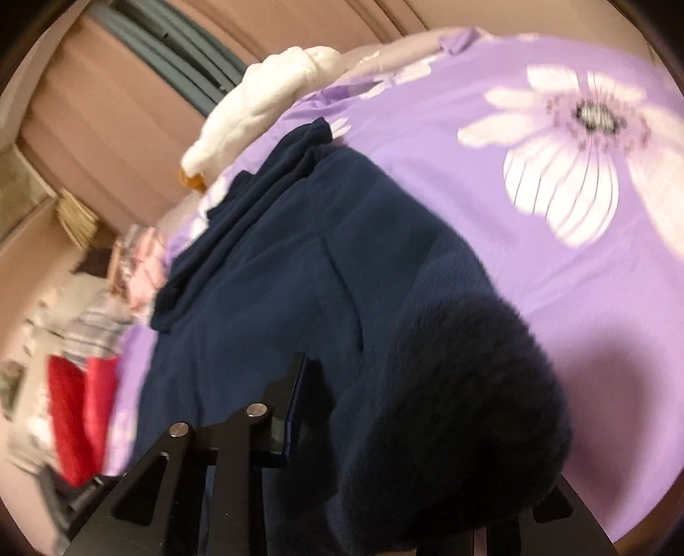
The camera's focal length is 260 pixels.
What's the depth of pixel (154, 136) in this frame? 98.1 cm.
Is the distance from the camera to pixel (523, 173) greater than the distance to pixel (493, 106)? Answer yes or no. No.
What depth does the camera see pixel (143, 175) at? 111.6 cm.
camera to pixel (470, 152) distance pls 14.8 cm.
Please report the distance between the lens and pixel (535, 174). 10.5 cm.
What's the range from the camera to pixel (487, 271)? 10.0 cm.
